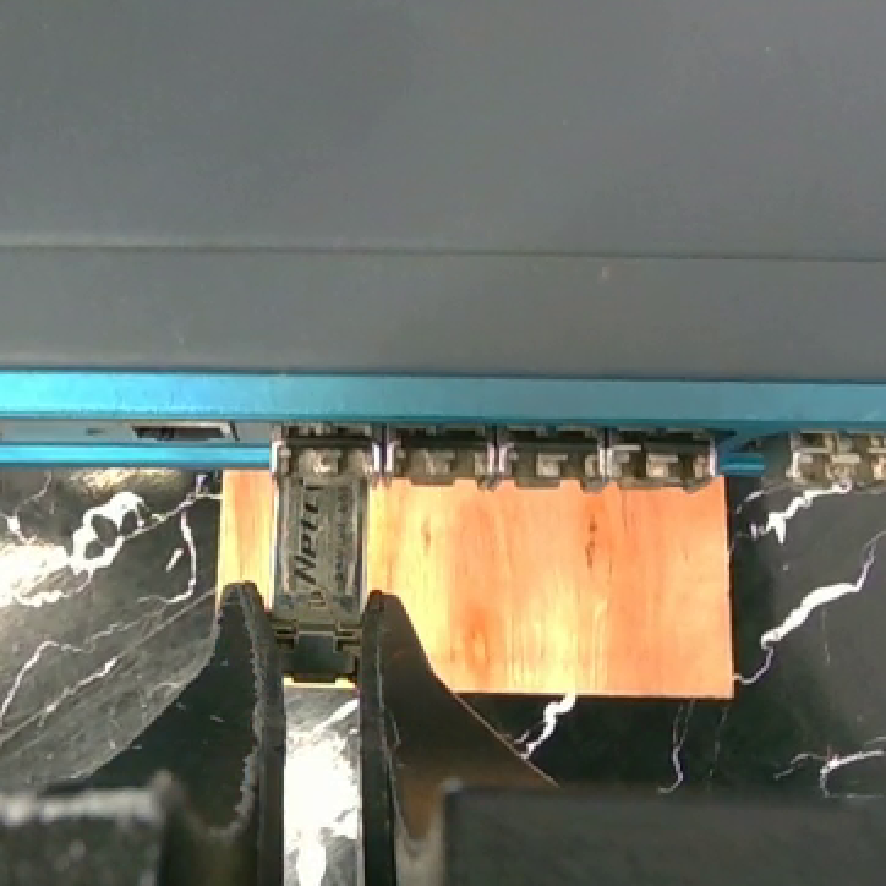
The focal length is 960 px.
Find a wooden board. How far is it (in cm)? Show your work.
Position in the image: (603, 588)
Edge pixels: (387, 589), (728, 589)
Size in pixels = 728 - 387 = 341 px
Real size: about 14.7 cm
Depth = focal length * real size / size in pixels = 960 * 14.7 / 341 = 41.4 cm
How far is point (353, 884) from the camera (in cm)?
41.0
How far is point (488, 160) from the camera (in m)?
0.119
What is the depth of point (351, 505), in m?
0.134
